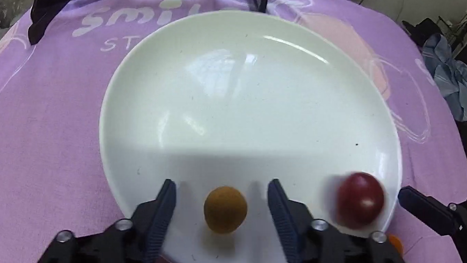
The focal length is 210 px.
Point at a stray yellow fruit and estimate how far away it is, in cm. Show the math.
Location: (225, 209)
Endpoints: (204, 210), (247, 210)
Apparent size = 247 - 204 = 43 px
True size ≈ 2.4 cm
Depth = focal length * true size / apparent size = 210 * 2.4 / 43 = 11.7 cm
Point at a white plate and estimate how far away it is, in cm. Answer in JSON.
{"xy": [242, 100], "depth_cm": 18.1}
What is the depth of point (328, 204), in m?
0.144
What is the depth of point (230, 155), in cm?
15.6
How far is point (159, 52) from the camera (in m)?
0.174
